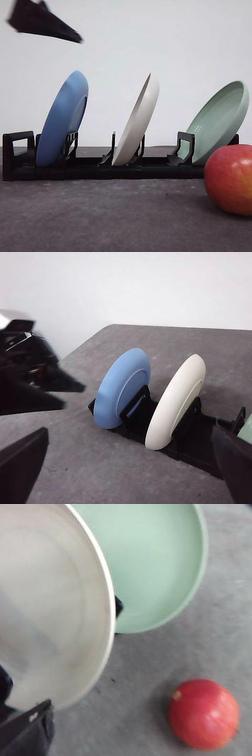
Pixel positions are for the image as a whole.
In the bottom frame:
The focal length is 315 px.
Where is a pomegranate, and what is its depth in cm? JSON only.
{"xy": [202, 713], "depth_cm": 34.3}
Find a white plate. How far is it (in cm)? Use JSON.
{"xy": [13, 584], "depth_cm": 31.9}
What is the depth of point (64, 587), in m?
0.300
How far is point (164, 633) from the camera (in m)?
0.483
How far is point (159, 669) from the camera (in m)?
0.440
